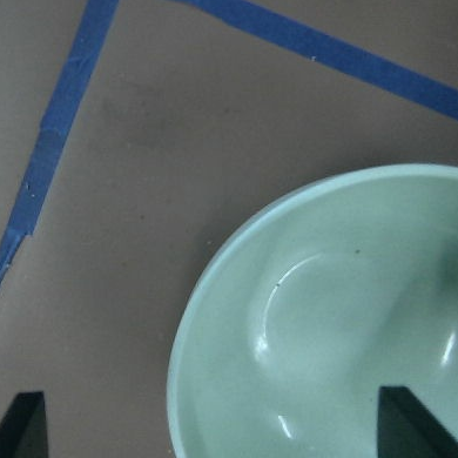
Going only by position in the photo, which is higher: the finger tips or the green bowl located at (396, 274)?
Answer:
The green bowl located at (396, 274)
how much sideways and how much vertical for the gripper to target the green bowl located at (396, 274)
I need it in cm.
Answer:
Right 7.4 cm; up 2.6 cm
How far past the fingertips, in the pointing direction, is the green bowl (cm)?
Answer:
4.8 cm
